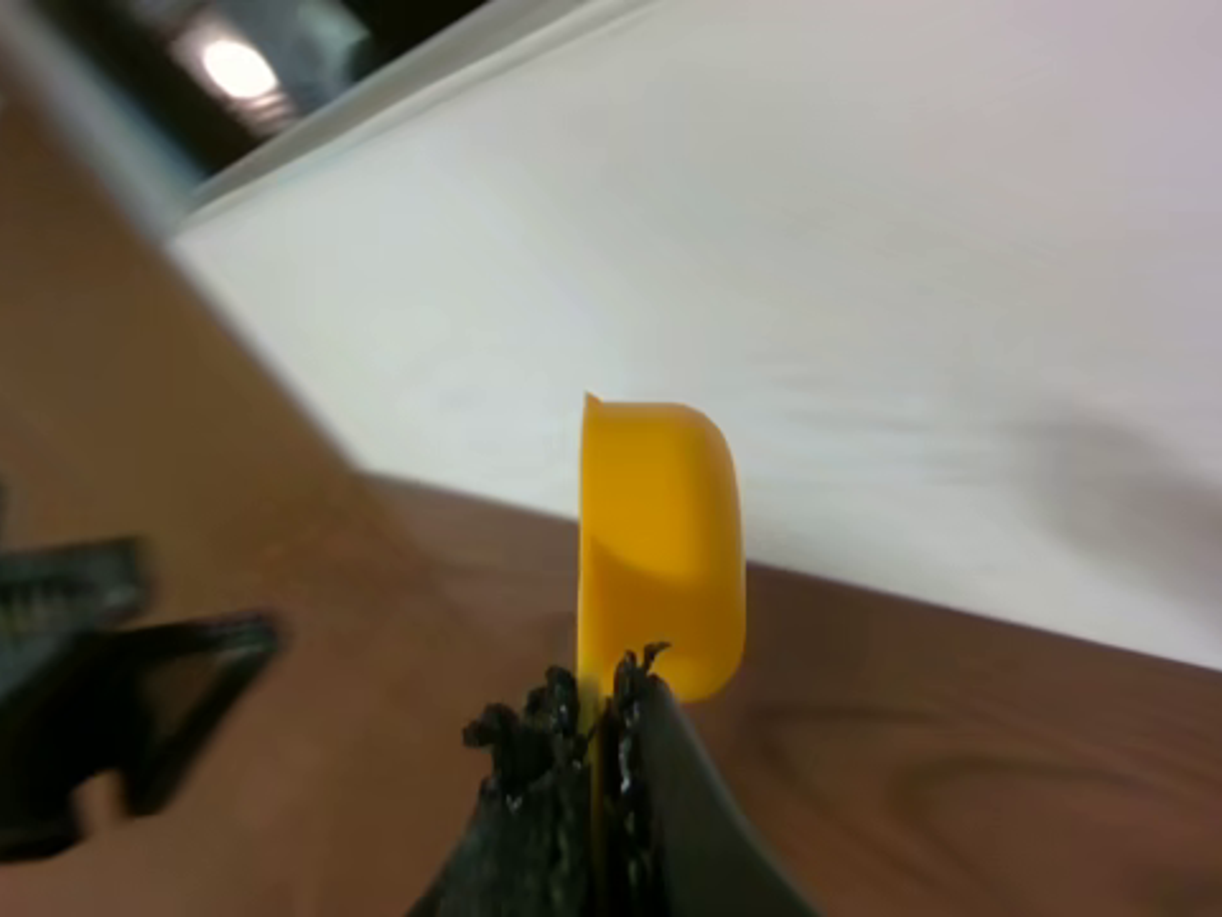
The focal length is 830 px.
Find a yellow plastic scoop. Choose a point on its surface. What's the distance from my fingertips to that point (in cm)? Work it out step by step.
Where the fingertips would meet: pixel (573, 757), depth ≈ 9.5 cm
Yellow plastic scoop: pixel (660, 518), depth ≈ 11.3 cm
Forward = object depth - fingertip depth = 11.3 - 9.5 = 1.8 cm
Right of the fingertips ≈ 1.2 cm
Down from the fingertips ≈ -2.6 cm
Total distance = √(forward² + right² + down²) = √(1.8² + 1.2² + (-2.6)²) = 3.4 cm
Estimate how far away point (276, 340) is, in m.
0.893
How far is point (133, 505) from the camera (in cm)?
91.1
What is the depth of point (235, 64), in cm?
66.8
